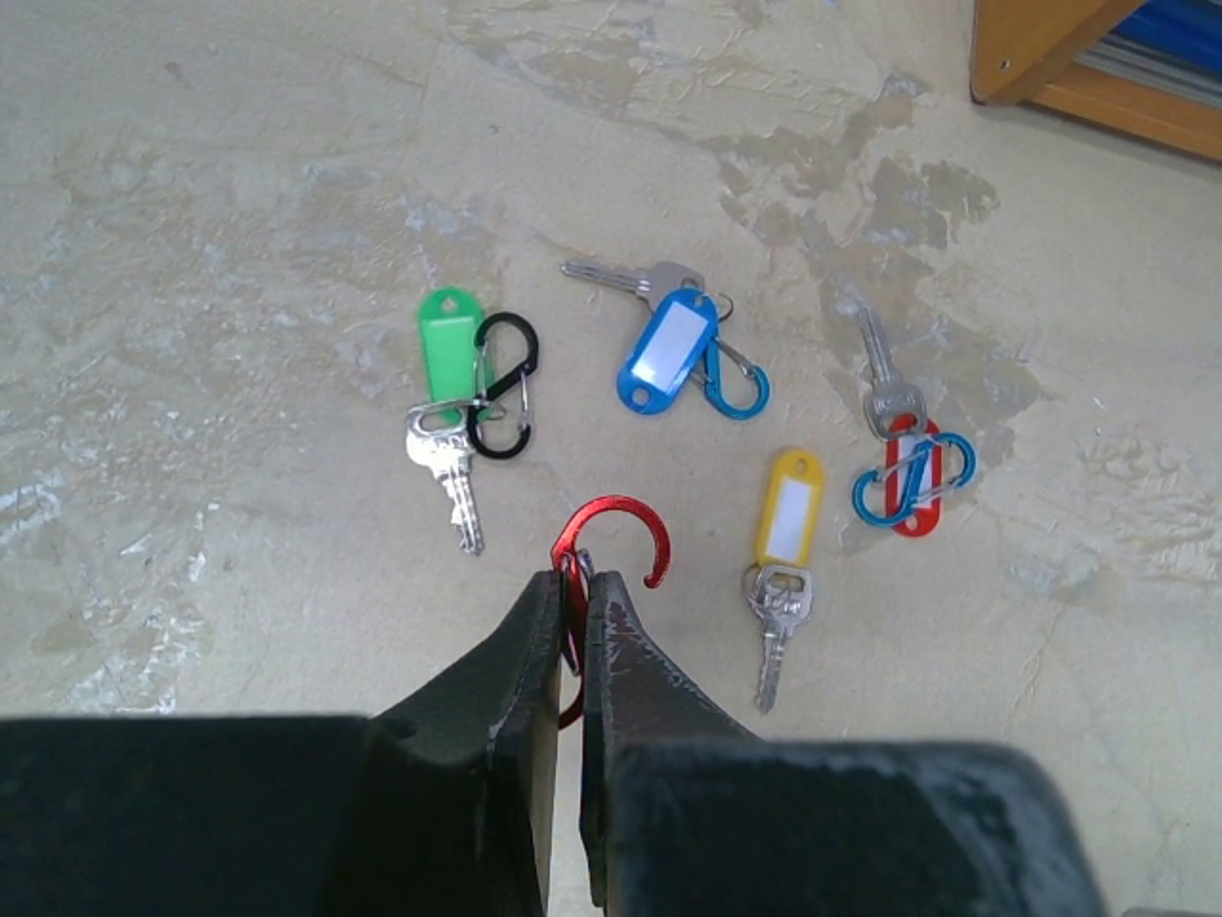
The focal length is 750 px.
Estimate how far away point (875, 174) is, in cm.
30.4
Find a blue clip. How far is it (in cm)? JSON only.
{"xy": [734, 384], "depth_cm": 27.9}
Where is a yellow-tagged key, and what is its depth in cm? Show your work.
Location: (783, 547)
Endpoints: (779, 564), (805, 451)
Apparent size = √((805 - 779)² + (564 - 451)²) = 116 px
True size ≈ 4.4 cm
Distance = focal length × true size / apparent size = 750 × 4.4 / 116 = 28.4 cm
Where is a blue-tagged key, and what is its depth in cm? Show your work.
Location: (663, 356)
Endpoints: (630, 409), (703, 293)
Apparent size = √((703 - 630)² + (409 - 293)²) = 137 px
True size ≈ 4.9 cm
Distance = focal length × true size / apparent size = 750 × 4.9 / 137 = 26.8 cm
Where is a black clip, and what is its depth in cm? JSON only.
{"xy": [505, 384], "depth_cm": 25.3}
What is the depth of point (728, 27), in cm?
29.6
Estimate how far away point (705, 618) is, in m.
0.27
